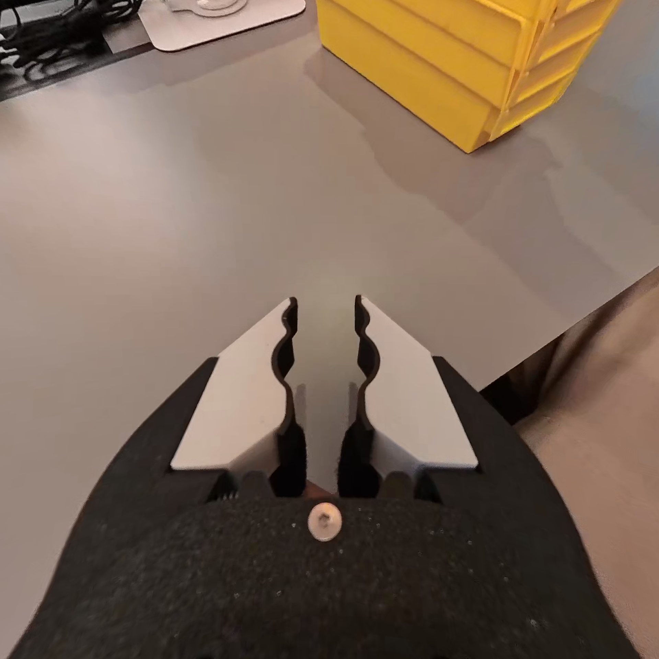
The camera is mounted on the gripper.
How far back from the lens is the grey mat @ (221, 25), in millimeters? Depth: 388 mm.
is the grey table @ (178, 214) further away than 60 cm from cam no
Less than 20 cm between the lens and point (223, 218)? no
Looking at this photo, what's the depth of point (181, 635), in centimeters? 3.8 cm or so.
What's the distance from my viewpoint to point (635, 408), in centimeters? About 22.9 cm from the camera.
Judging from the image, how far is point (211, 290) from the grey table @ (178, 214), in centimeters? Looks like 9.7 cm.
